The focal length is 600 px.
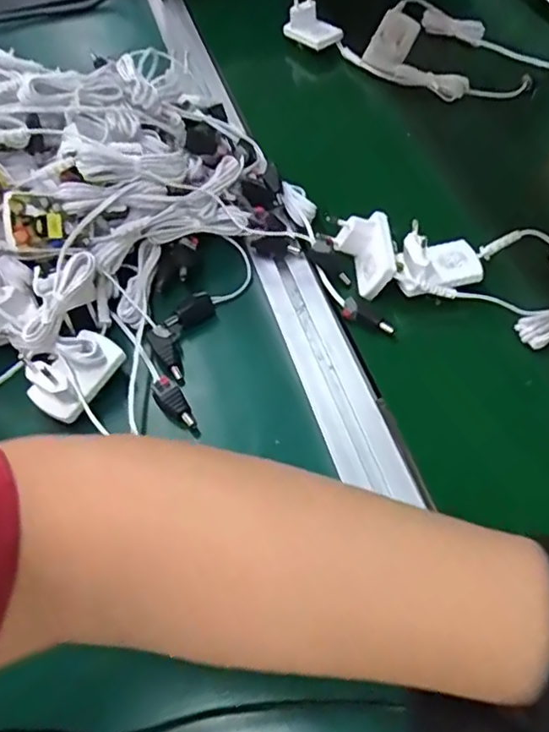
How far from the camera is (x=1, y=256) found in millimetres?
424

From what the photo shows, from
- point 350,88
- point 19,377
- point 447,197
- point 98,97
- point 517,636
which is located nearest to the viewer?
point 517,636

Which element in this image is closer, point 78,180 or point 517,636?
point 517,636

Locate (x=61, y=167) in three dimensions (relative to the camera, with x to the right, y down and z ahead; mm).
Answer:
(-144, -134, 404)

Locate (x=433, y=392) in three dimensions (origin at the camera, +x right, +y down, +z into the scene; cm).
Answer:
(11.8, 2.0, 44.4)

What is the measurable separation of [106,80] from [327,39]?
298 millimetres

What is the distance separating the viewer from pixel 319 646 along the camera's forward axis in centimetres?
21.8

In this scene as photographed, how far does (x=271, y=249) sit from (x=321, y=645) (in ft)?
1.024

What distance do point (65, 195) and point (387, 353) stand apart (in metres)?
0.247

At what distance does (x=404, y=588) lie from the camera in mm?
213

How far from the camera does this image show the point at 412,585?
0.699ft

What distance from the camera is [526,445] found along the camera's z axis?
18.19 inches

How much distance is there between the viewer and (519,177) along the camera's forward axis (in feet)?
2.679

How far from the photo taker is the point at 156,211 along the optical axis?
17.31 inches

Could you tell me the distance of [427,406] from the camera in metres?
0.447

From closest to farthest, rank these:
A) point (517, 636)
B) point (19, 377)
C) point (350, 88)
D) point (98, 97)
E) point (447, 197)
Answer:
point (517, 636) < point (19, 377) < point (98, 97) < point (350, 88) < point (447, 197)

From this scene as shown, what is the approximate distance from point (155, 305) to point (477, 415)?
0.844 ft

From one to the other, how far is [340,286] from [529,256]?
144 mm

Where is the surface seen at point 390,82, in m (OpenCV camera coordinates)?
(0.123, -0.301, 0.624)

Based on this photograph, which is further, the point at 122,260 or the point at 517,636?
the point at 122,260

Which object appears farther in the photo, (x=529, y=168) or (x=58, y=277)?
(x=529, y=168)

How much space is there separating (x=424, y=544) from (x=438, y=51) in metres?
0.610

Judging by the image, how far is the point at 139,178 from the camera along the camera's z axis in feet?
1.364
